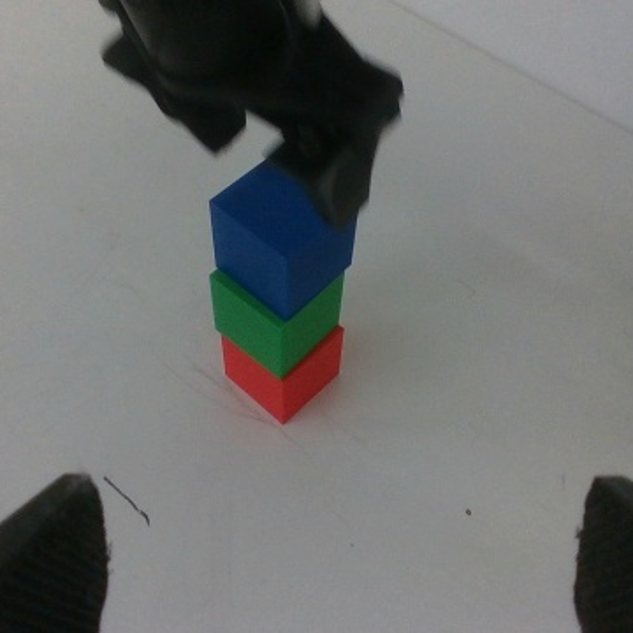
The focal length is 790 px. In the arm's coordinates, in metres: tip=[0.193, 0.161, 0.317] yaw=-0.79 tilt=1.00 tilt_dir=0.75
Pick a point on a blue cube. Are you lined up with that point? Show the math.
Blue cube: at (282, 252)
Going straight down, the gripper lands: below the picture
Error right in the picture: about -0.011 m
Error up in the picture: about 0.189 m
Picture right, in the arm's axes = (cos(yaw), sin(yaw)) = (cos(-0.79), sin(-0.79)) = (0.704, -0.710)
Picture up, in the arm's axes = (-sin(yaw), cos(yaw)) = (0.710, 0.704)
Move = error right * picture right + error up * picture up = -0.011 * (0.704, -0.710) + 0.189 * (0.710, 0.704) = (0.126, 0.141) m
Target = tip + move = (0.193, 0.161) + (0.126, 0.141) = (0.319, 0.302) m
Length of the move = sqrt(0.126^2 + 0.141^2) = 0.189 m
Lined up (within 0.02 m)? 0.189 >= 0.02, so no
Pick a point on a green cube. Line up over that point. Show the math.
Green cube: at (275, 340)
Going straight down, the gripper lands: below the picture
Error right in the picture: about -0.014 m
Error up in the picture: about 0.188 m
Picture right, in the arm's axes = (cos(yaw), sin(yaw)) = (cos(-0.79), sin(-0.79)) = (0.704, -0.710)
Picture up, in the arm's axes = (-sin(yaw), cos(yaw)) = (0.710, 0.704)
Move = error right * picture right + error up * picture up = -0.014 * (0.704, -0.710) + 0.188 * (0.710, 0.704) = (0.124, 0.142) m
Target = tip + move = (0.193, 0.161) + (0.124, 0.142) = (0.317, 0.303) m
Length of the move = sqrt(0.124^2 + 0.142^2) = 0.189 m
Lined up to begin with (within 0.02 m)? 0.189 >= 0.02, so no
